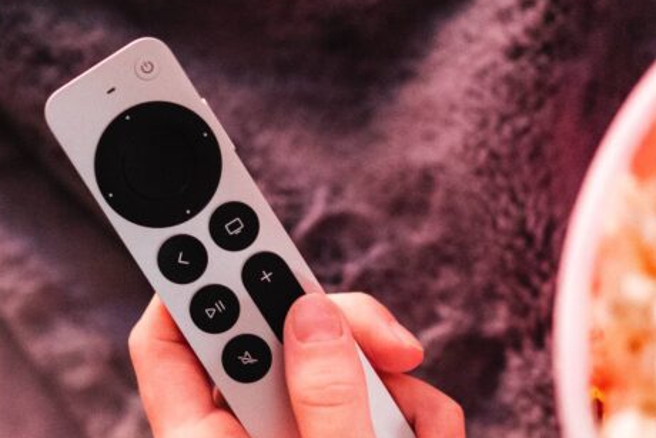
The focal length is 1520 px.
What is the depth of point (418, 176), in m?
0.437
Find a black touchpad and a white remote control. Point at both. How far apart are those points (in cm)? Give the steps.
Black touchpad: at (157, 163), depth ~ 37.3 cm
White remote control: at (204, 240), depth ~ 37.6 cm
Gap in the image plane ~ 2.2 cm
Depth gap = 37.6 - 37.3 = 0.3 cm
Straight-line distance = sqrt(gap in the image plane**2 + depth gap**2) = sqrt(2.2**2 + 0.3**2) = 2.2 cm
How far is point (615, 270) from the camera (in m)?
0.363
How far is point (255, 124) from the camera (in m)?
0.442
